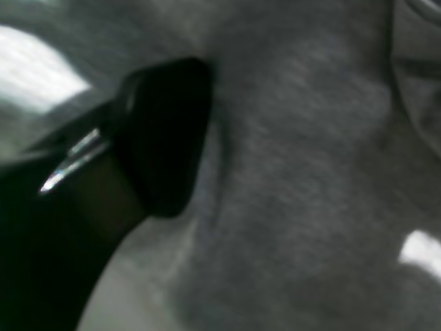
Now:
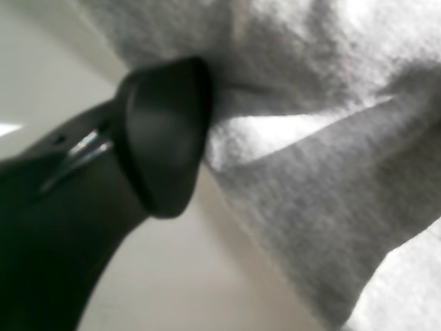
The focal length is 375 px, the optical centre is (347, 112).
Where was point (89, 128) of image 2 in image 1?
on the gripper
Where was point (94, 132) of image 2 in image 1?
on the gripper
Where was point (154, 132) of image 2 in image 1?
on the gripper
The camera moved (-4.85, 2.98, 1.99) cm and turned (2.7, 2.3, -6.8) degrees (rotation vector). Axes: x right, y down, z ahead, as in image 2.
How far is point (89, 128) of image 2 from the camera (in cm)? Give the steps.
Same point in image 1: it moves with the camera, so can't triangulate
Depth ≈ 6.8 cm
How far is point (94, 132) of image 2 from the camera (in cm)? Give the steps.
Same point in image 1: it moves with the camera, so can't triangulate
Depth ≈ 6.8 cm
